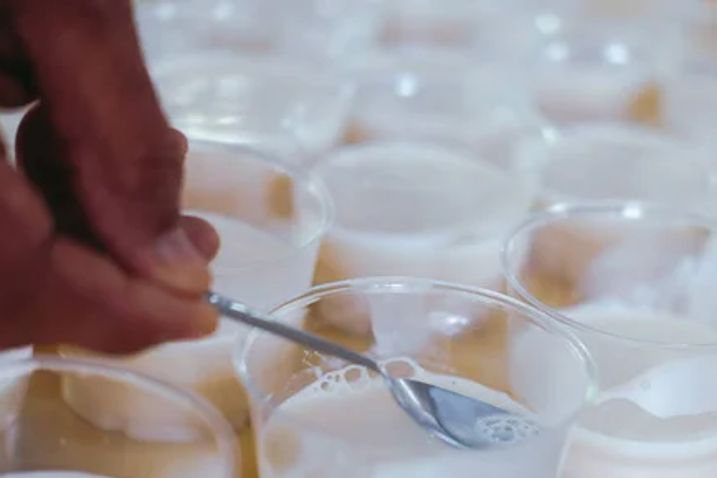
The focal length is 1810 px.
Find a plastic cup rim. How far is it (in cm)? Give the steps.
Location: (423, 286)
Edges: (251, 329), (585, 346)
Apparent size = √((585 - 251)² + (346 - 329)²) = 334 px
Actual size ≈ 8.8 cm
Distance = focal length × actual size / apparent size = 1810 × 8.8 / 334 = 47.7 cm
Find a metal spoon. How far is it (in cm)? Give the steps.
Location: (407, 392)
Edges: (208, 296), (532, 435)
Apparent size = √((532 - 208)² + (435 - 296)²) = 353 px
Actual size ≈ 8.9 cm
Distance = focal length × actual size / apparent size = 1810 × 8.9 / 353 = 45.6 cm
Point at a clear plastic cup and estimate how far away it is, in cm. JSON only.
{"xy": [395, 477], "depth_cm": 42.7}
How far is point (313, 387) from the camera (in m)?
0.472
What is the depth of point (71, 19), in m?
0.363
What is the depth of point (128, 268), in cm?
37.5
